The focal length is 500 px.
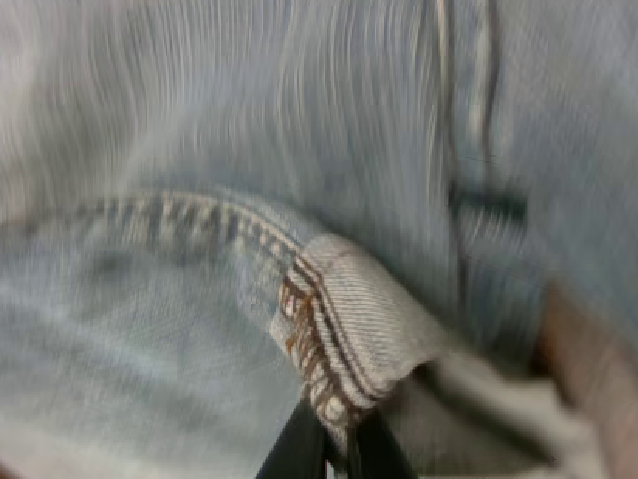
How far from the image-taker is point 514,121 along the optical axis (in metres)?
0.10

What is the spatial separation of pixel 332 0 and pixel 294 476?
0.09 meters

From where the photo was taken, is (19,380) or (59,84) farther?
(19,380)

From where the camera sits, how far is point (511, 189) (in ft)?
0.34

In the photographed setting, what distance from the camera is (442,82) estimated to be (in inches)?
3.97

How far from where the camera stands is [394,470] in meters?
0.06

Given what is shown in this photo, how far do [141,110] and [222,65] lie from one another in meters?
0.02

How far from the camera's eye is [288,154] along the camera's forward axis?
113 mm

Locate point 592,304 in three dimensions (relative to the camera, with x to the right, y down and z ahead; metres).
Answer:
(0.060, 0.014, 0.107)

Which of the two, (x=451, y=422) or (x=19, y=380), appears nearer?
(x=451, y=422)

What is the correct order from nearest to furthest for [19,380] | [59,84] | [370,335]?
[370,335]
[59,84]
[19,380]

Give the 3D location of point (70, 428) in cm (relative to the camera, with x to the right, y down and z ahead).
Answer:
(-7.7, 5.8, 15.9)

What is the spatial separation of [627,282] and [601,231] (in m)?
0.01

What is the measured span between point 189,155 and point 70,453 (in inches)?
4.36

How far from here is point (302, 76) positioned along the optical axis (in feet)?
0.35

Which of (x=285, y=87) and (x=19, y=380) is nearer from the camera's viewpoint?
(x=285, y=87)

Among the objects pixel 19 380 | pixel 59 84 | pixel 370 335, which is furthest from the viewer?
pixel 19 380

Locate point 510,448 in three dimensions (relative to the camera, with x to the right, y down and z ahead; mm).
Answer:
(45, 49, 115)

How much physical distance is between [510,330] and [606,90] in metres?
0.06

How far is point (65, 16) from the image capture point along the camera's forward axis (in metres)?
0.12

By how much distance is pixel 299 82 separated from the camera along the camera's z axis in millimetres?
108

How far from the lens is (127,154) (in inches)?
4.92
